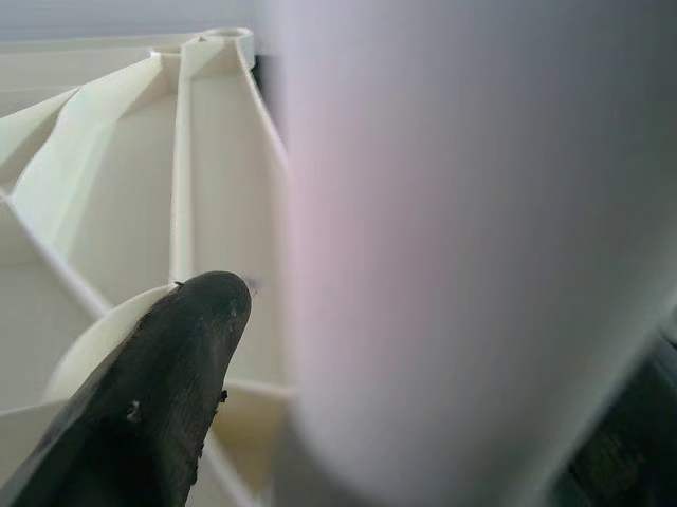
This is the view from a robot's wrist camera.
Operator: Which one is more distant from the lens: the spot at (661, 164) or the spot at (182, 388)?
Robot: spot at (661, 164)
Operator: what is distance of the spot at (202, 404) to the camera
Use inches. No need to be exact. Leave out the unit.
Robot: 3
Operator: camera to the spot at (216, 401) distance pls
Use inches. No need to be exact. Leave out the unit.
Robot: 3
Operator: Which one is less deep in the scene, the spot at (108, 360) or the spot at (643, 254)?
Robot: spot at (108, 360)
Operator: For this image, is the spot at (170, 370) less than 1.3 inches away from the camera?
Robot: No.
